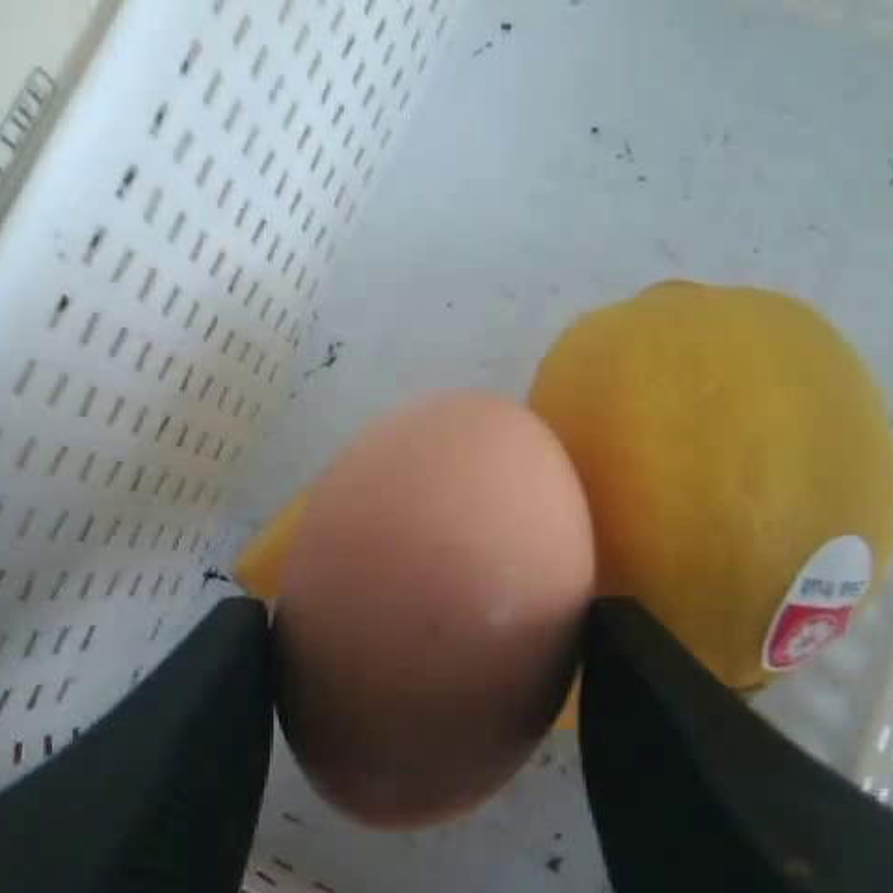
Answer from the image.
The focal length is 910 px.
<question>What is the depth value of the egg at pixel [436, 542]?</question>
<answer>~10.5 cm</answer>
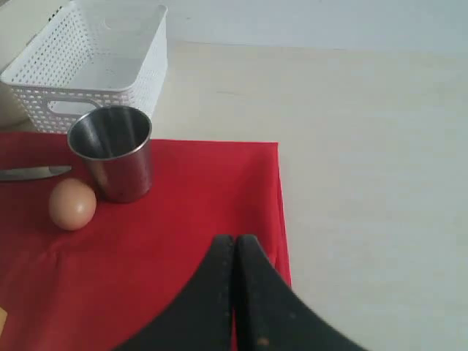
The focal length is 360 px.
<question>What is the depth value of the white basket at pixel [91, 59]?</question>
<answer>~57.1 cm</answer>
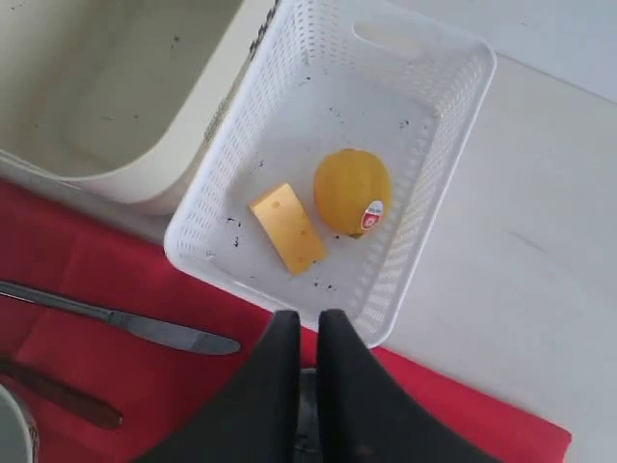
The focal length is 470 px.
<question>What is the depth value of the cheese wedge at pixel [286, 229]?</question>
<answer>~35.0 cm</answer>
